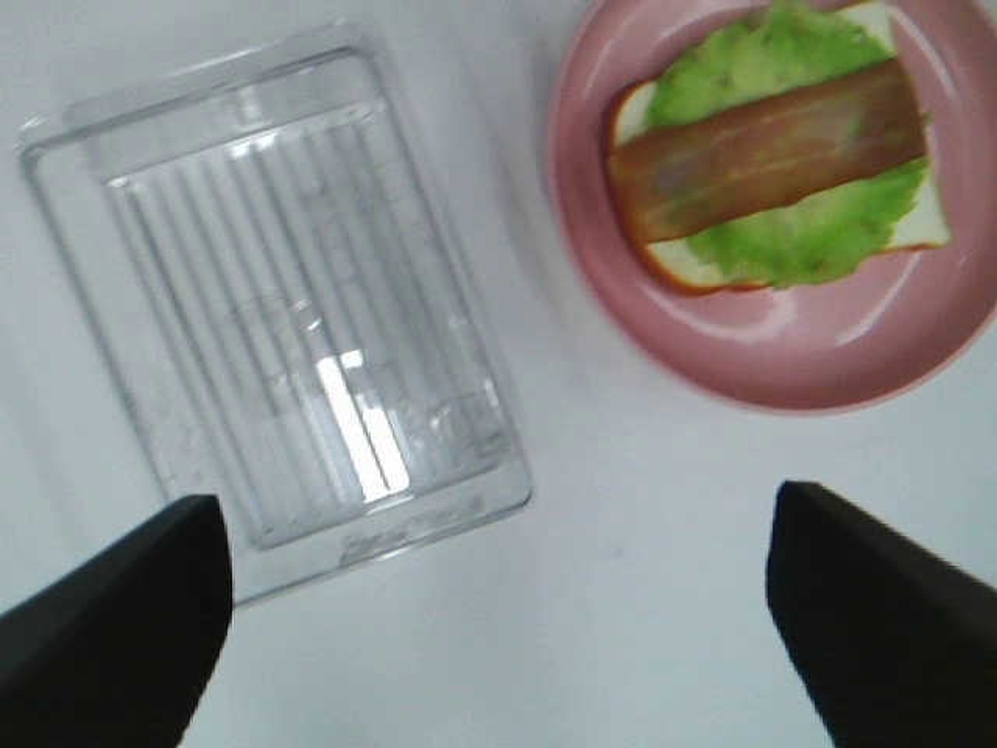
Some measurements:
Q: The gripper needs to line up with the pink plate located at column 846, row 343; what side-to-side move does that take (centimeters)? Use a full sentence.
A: The TCP must translate sideways to align with the pink plate located at column 846, row 343, by 16 centimeters to the right.
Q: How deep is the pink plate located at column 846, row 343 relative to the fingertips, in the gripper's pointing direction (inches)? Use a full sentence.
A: The axial distance from the jaws to the pink plate located at column 846, row 343 is 9 inches.
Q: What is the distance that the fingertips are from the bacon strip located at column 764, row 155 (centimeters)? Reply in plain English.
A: Straight-line range from the fingertips to the bacon strip located at column 764, row 155: 24 centimeters.
